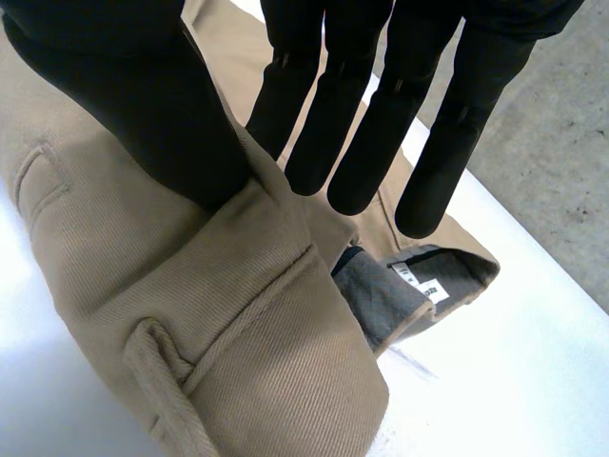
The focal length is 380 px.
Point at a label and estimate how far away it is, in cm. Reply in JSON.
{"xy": [439, 294], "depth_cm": 27.4}
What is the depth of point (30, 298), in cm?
14.6
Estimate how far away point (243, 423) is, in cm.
8.2
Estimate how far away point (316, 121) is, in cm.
13.5
